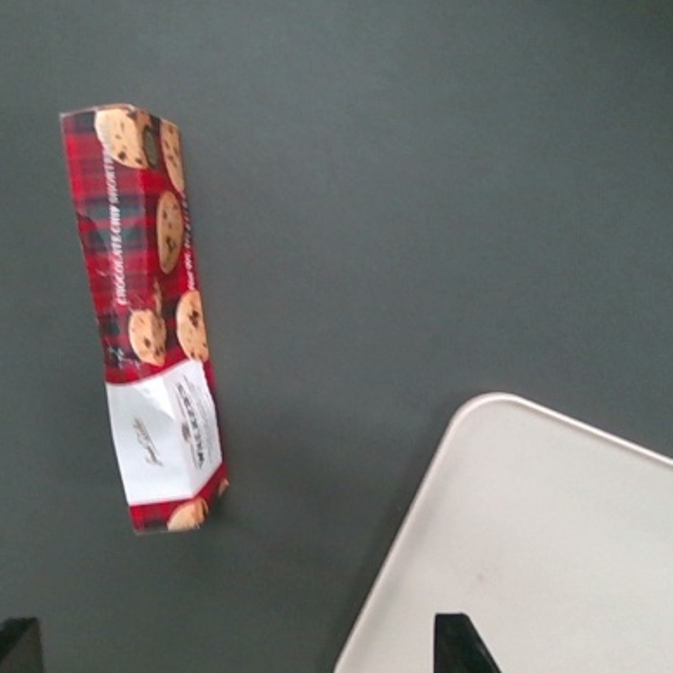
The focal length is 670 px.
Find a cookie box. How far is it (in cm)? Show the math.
Location: (144, 320)
Opposite edges: (117, 105), (176, 529)
Size in pixels = √((176 − 117)² + (529 − 105)²) = 428 px
True size ≈ 23.3 cm
Distance = focal length × true size ÷ size in pixels = 670 × 23.3 ÷ 428 = 36.5 cm
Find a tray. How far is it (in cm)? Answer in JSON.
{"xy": [625, 583], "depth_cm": 47.5}
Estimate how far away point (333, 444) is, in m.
0.466
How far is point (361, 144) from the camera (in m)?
0.424
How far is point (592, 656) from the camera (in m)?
0.488
